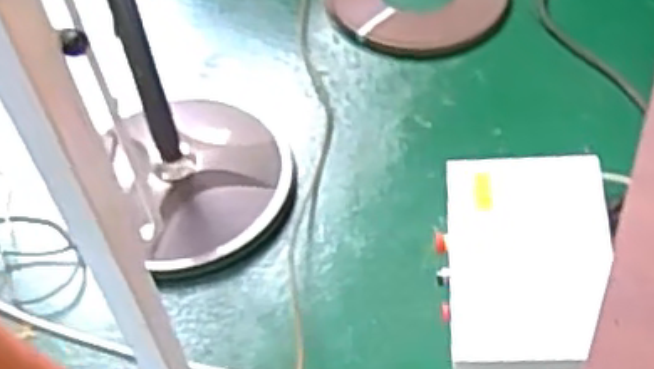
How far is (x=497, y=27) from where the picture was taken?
7.372ft

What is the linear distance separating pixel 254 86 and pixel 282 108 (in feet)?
0.352

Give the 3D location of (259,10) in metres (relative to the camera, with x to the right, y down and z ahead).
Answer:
(-0.157, -0.403, 2.281)

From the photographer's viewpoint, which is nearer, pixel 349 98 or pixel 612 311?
pixel 612 311

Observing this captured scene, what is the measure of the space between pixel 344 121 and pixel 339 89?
0.082 metres

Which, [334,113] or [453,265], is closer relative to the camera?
[453,265]

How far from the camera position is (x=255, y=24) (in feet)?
7.417

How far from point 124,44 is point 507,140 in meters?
0.799

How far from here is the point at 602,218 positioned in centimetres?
174.0

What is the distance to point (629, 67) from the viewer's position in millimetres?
2163

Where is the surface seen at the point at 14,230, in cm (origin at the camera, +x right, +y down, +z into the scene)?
(-61.1, 9.0, 194.0)

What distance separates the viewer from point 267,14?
89.50 inches

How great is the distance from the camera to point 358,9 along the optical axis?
7.302 feet

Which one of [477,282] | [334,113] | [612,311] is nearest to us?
[612,311]

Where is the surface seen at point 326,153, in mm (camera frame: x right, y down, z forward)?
(-1, -63, 1999)

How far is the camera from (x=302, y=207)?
6.301ft

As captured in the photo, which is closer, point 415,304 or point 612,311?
point 612,311

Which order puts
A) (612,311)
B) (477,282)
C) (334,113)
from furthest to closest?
(334,113)
(477,282)
(612,311)

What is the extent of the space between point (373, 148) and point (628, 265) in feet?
2.766

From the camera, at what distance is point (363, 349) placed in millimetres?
1683

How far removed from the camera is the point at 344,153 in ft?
6.600

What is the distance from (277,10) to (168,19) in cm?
26.3

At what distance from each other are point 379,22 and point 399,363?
851 millimetres
